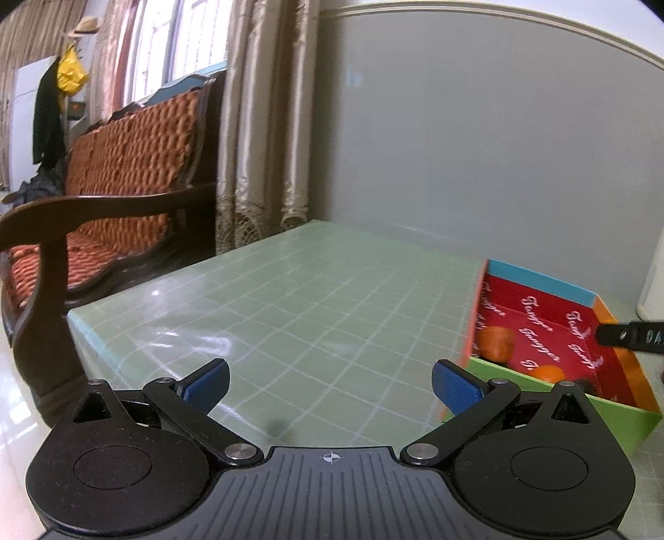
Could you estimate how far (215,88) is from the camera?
602 mm

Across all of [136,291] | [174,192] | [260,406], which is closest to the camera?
[260,406]

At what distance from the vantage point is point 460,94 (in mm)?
467

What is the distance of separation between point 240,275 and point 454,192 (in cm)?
42.3

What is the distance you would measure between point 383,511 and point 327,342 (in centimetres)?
21.4

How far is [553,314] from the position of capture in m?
0.31

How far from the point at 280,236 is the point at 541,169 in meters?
0.49

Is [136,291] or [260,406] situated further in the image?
[136,291]

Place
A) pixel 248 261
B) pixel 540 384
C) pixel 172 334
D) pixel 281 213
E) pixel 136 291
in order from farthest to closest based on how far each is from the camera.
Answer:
pixel 281 213, pixel 248 261, pixel 136 291, pixel 172 334, pixel 540 384

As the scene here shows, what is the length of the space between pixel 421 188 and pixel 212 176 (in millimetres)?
482

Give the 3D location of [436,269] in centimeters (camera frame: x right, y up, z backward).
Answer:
(15.7, 2.7, -45.0)

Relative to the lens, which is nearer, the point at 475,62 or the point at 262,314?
the point at 262,314

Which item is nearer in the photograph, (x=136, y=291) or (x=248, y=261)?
(x=136, y=291)

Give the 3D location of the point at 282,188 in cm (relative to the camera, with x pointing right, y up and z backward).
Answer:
(-10.9, 21.8, -65.4)

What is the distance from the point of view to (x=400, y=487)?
50 millimetres

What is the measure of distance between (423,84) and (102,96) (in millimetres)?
1692

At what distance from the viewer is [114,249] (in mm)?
852

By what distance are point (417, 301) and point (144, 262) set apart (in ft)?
1.97

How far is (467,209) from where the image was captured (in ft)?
1.76

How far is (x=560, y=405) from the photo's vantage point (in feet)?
0.24

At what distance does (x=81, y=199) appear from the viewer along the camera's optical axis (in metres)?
0.39

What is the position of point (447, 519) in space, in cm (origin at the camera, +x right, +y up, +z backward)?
(2.0, -4.0, -4.0)

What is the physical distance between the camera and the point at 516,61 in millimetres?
382
